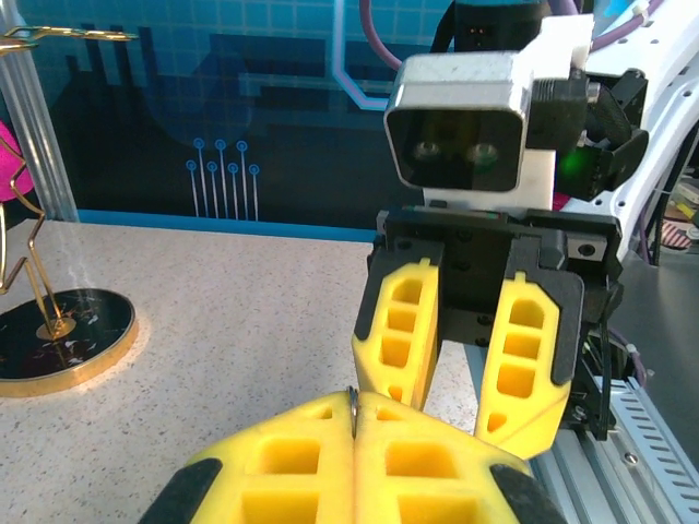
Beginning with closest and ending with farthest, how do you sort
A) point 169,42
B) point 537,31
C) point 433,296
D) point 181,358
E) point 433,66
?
point 433,66
point 433,296
point 537,31
point 181,358
point 169,42

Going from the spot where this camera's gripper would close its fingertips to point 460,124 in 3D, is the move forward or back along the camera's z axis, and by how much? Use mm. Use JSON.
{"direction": "forward", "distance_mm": 34}

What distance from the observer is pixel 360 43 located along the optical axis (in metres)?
0.620

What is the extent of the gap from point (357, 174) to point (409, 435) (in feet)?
2.202

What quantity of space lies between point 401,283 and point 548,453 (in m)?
0.312

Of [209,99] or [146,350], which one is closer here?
[146,350]

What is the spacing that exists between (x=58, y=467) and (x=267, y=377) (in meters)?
0.185

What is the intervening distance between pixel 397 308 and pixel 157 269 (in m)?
0.535

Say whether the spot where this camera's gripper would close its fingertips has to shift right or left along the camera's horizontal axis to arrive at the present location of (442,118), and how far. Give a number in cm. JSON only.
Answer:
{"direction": "right", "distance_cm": 2.7}

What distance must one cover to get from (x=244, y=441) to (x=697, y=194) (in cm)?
110.8

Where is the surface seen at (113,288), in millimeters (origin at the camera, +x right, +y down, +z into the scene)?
(-313, 36, 558)

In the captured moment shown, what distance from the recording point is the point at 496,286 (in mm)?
179

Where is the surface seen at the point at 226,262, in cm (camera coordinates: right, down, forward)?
(-18.2, 0.2, 63.0)

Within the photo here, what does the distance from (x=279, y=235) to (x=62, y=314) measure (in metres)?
0.358

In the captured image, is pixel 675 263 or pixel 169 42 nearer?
pixel 169 42

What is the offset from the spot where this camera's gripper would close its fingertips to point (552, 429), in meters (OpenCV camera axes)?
(0.062, 0.018, 0.038)

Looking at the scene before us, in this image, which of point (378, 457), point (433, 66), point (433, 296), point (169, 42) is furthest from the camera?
point (169, 42)

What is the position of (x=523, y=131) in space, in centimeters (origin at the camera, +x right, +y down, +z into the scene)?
(5.1, -3.8, 12.3)

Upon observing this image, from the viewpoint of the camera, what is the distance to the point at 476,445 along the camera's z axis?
0.068 m

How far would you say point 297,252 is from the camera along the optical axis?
663 millimetres

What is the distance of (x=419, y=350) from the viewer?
0.471 feet

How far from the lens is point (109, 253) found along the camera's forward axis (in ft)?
2.088

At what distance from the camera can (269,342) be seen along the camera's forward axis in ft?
1.580

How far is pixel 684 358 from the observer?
48.8 cm

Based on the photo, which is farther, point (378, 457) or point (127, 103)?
point (127, 103)

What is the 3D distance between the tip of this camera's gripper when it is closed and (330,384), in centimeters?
35.1

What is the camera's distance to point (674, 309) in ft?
1.878
